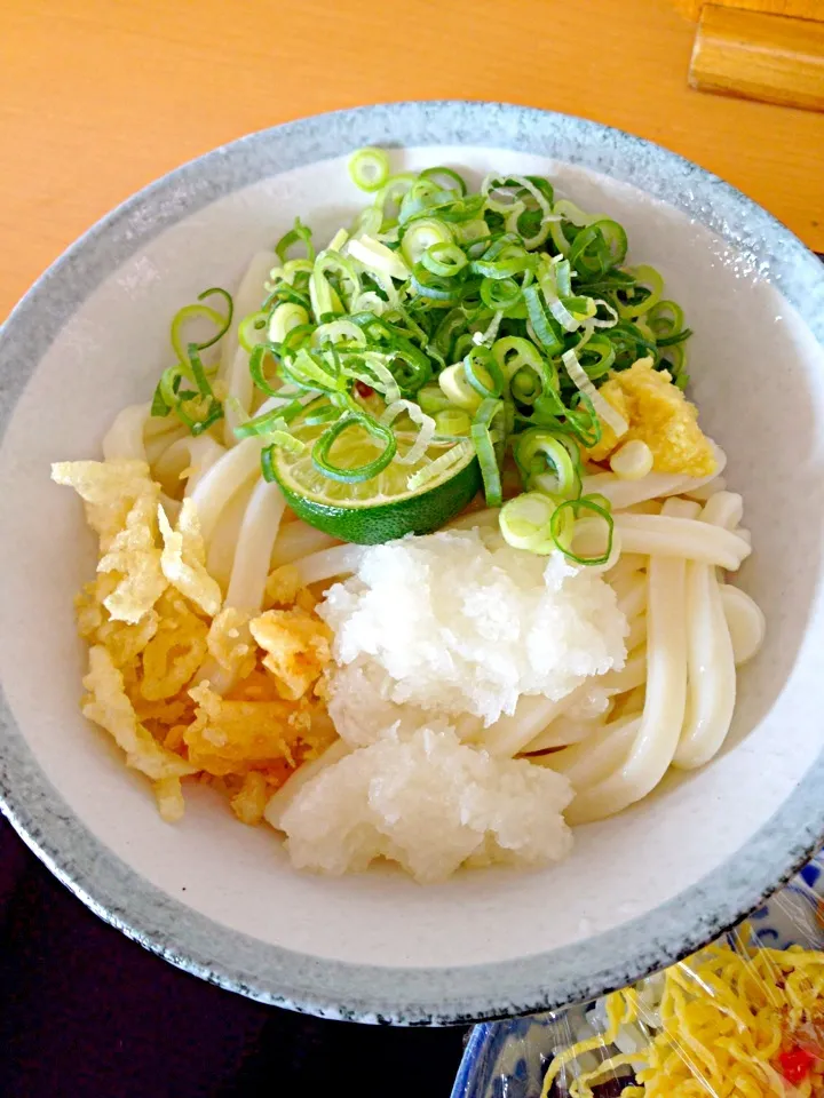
the thick white noodle @ (658, 692) est. width = 0.8 centimeters
the white grated radish mound @ (474, 623) camera distance = 28.4 centimeters
the sliced green onion @ (488, 450) camera range = 28.8 centimeters
